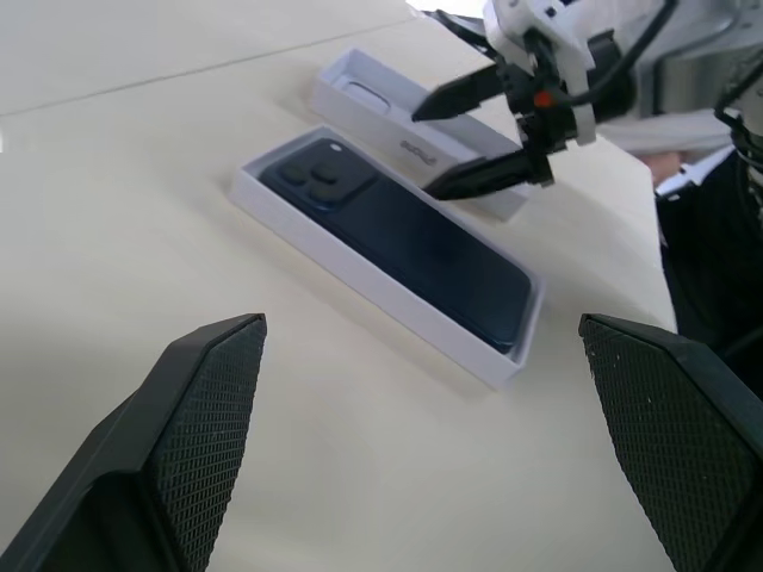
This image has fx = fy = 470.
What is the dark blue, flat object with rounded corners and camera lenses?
It is a smartphone lying with its back facing up.
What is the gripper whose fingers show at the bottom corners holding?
Nothing; its fingers are open and empty.
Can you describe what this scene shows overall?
A pale tabletop holds a dark smartphone lying in an open white box, with the other half of the packaging beside it. A second robot arm with black fingers reaches in from the upper right. Two dark, textured gripper fingers frame the view from the bottom corners.
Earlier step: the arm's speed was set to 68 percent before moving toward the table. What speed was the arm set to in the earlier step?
The arm's speed was set to 68 percent.
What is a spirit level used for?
A spirit level is used to check whether a surface is perfectly horizontal or vertical.
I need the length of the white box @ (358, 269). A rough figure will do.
about 17 cm
